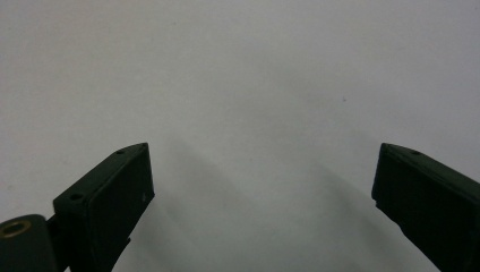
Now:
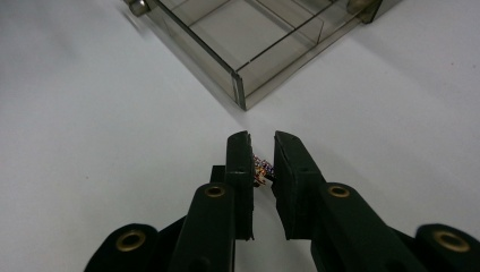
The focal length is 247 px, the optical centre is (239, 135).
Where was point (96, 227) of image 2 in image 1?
out of view
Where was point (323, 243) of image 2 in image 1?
on the gripper
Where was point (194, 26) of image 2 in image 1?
out of view
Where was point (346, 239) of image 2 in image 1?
on the gripper
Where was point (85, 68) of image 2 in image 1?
out of view
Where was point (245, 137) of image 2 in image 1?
on the gripper
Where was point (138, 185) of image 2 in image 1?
out of view
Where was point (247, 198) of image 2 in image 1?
on the gripper
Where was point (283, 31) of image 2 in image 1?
out of view
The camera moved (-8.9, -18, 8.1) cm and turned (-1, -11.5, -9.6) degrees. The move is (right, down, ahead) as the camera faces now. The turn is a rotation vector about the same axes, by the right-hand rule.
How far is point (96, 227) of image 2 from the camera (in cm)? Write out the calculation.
Match in image 1: out of view, so can't triangulate
Depth ≈ 11.7 cm
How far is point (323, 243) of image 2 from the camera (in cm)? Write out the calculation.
Match in image 1: it moves with the camera, so can't triangulate
Depth ≈ 6.6 cm
